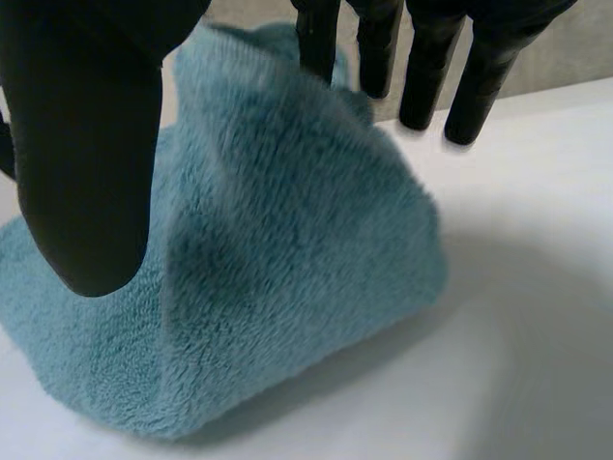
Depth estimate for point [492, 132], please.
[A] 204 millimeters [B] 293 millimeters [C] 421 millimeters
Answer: [C]
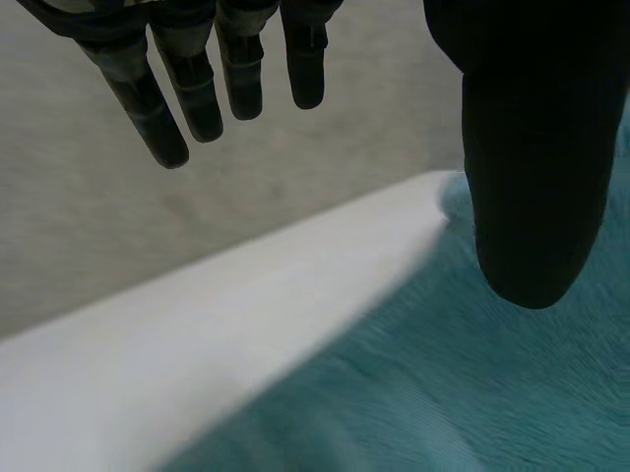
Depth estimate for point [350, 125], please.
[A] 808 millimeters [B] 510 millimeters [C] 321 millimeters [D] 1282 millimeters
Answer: [A]
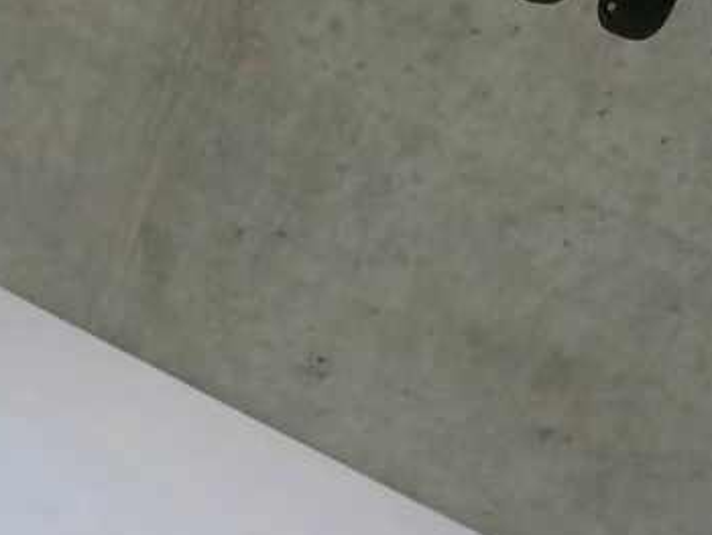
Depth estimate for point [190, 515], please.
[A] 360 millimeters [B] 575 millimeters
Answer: [B]
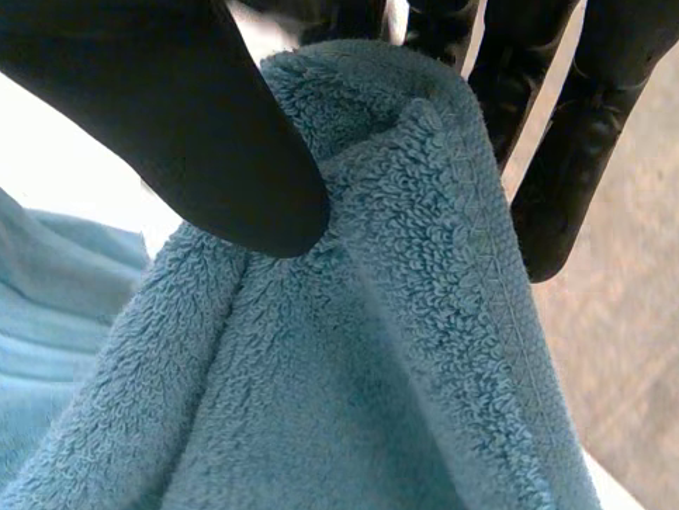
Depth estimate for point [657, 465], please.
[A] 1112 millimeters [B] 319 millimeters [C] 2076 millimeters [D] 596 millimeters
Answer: [D]
